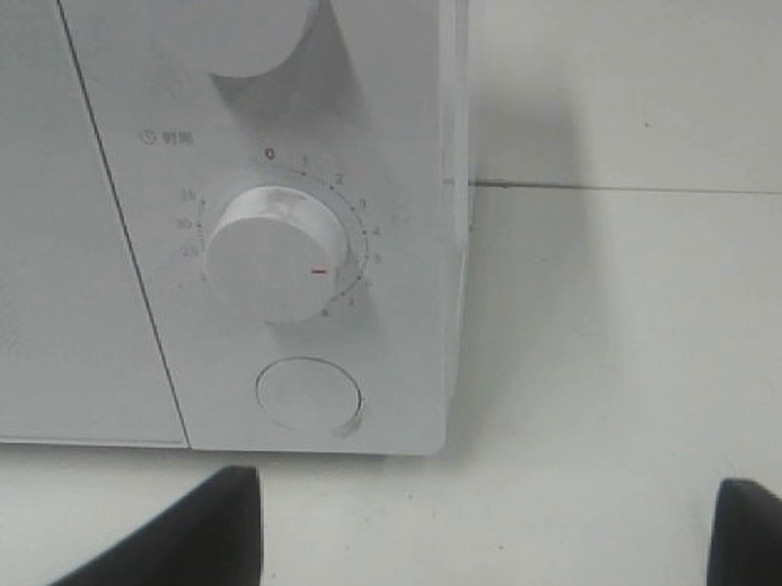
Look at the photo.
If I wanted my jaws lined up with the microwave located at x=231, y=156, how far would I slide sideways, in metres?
0.071 left
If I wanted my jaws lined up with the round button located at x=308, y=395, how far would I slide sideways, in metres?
0.062 left
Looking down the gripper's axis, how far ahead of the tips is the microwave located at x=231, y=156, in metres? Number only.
0.120
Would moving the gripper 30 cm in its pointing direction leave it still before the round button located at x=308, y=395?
No.
